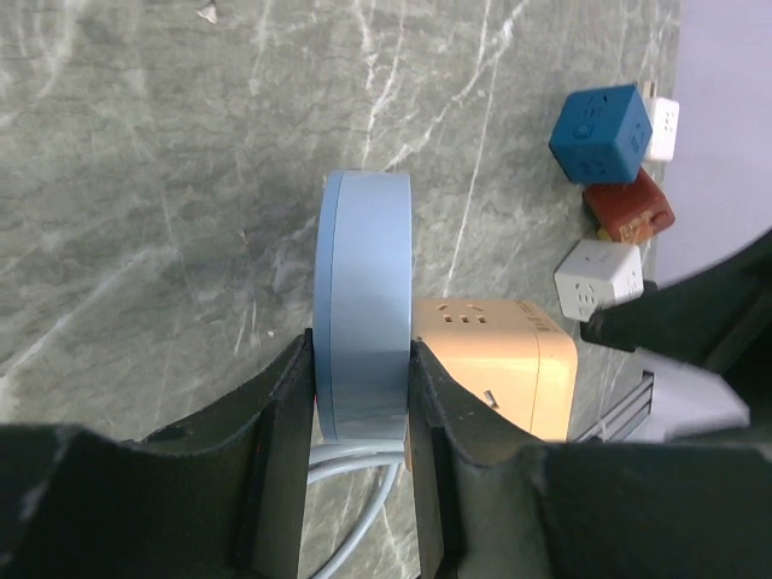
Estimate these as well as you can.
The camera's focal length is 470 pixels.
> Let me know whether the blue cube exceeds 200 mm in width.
no
